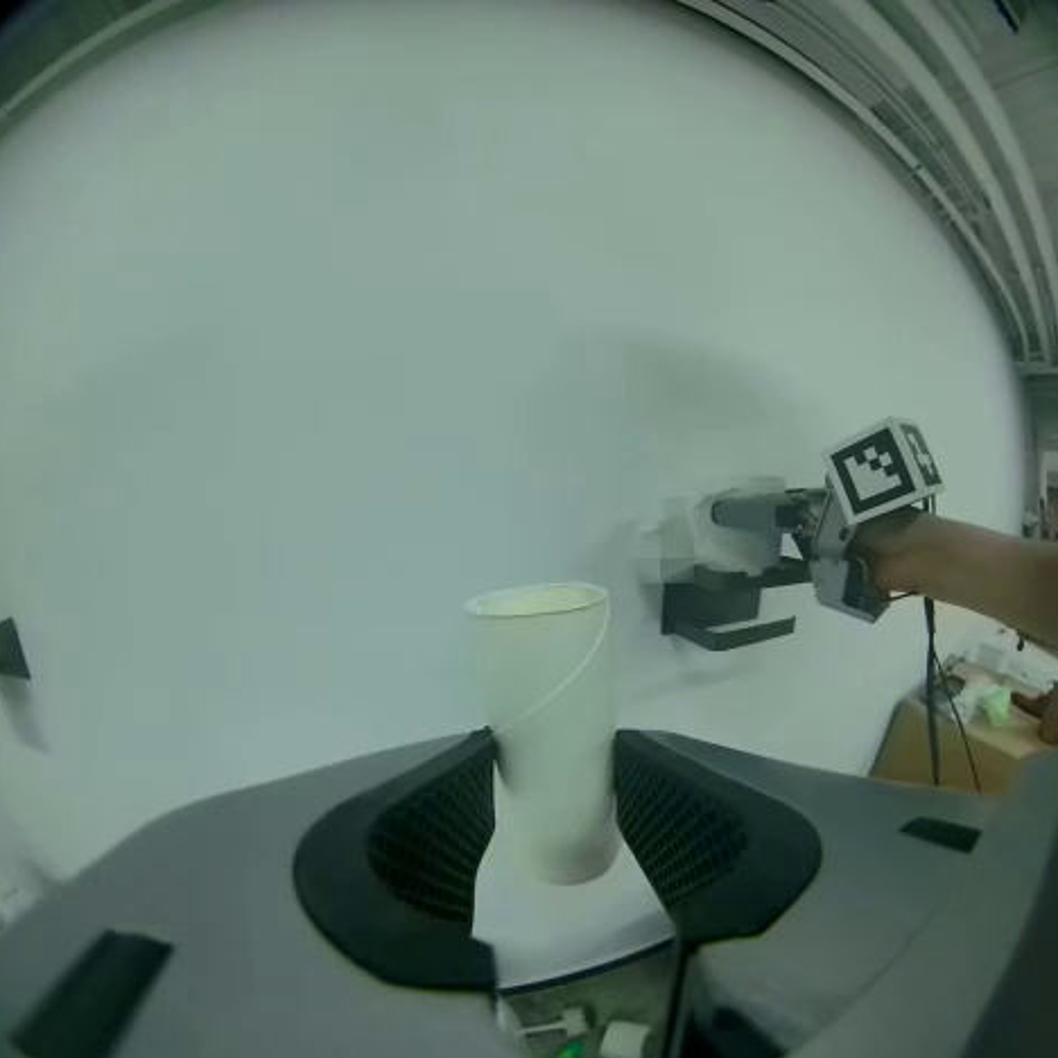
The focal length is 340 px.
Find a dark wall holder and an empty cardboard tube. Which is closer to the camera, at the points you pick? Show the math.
Dark wall holder: pixel (726, 606), depth: about 42.3 cm
Empty cardboard tube: pixel (545, 726), depth: about 9.1 cm
Depths: 9.1 < 42.3
Closer: empty cardboard tube
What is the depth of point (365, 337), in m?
0.269
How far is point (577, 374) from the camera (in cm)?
33.0
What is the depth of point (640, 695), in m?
0.433
